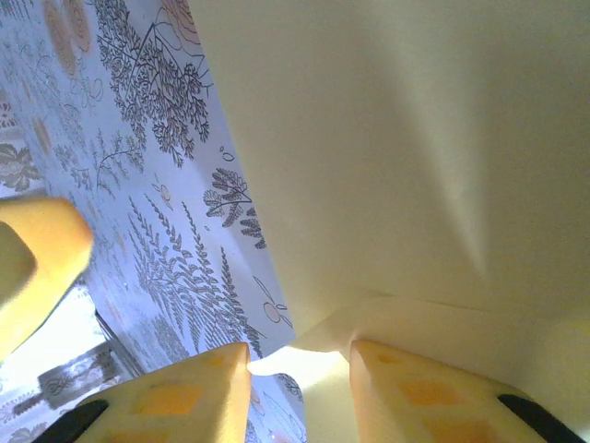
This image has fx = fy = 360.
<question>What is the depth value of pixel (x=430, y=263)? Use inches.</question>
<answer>2.7 in</answer>
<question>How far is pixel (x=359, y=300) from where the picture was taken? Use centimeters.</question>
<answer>8.6 cm</answer>
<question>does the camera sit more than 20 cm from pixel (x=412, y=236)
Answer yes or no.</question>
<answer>no</answer>
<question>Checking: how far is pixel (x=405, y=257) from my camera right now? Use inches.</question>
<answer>2.8 in</answer>
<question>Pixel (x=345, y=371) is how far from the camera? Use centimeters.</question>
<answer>9.4 cm</answer>
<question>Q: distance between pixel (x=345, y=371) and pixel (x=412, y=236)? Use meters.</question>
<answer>0.046 m</answer>
